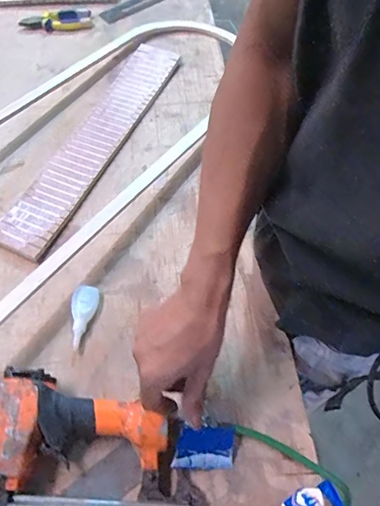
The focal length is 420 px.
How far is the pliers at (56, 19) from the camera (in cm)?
93.2
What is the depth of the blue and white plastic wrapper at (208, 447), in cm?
47.6
